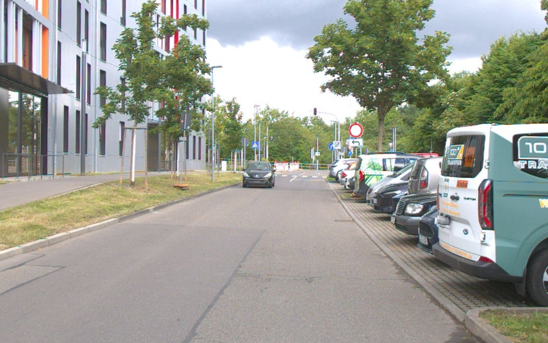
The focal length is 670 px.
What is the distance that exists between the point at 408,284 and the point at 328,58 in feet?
65.3

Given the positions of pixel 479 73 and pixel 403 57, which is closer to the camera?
pixel 403 57

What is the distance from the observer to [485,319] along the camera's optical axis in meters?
6.47

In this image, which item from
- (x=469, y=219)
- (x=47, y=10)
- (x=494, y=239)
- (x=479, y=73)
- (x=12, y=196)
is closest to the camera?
(x=494, y=239)

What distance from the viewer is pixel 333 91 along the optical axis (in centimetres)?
2861

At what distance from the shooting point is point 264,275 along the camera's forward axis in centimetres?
921

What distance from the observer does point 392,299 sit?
7.87 m

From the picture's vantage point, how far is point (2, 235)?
36.6ft

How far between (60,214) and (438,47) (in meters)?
19.4

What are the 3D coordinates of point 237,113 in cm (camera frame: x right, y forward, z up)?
(-318, 5799, 478)

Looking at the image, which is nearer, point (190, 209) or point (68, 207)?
point (68, 207)

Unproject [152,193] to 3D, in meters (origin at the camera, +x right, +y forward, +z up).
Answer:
(-4.09, 22.53, -0.71)

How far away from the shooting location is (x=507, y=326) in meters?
6.24

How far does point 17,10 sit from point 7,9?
70 cm

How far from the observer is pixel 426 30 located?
28.4 meters

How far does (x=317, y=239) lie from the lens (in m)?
13.8

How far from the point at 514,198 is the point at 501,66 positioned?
3107 cm

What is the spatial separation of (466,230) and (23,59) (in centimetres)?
2265

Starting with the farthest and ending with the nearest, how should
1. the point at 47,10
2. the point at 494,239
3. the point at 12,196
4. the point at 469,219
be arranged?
1. the point at 47,10
2. the point at 12,196
3. the point at 469,219
4. the point at 494,239

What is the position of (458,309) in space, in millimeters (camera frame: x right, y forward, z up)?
(2006, 7272, -1426)

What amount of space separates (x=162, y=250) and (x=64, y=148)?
2448cm

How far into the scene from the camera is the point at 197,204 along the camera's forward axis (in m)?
22.4

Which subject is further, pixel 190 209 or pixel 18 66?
pixel 18 66
